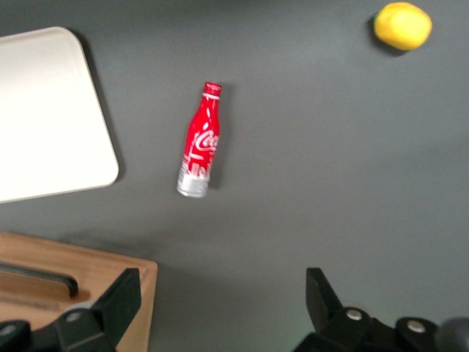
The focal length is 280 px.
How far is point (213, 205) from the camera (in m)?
0.53
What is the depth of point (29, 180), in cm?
52.8
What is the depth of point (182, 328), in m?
0.63
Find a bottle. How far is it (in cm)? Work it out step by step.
Pixel: (204, 127)
Endpoints: (190, 197), (213, 82)
Size in the image = √((213 - 190)² + (197 - 82)²) = 117 px
True size ≈ 18.8 cm
Distance = focal length · true size / size in the image = 280 · 18.8 / 117 = 45.0 cm
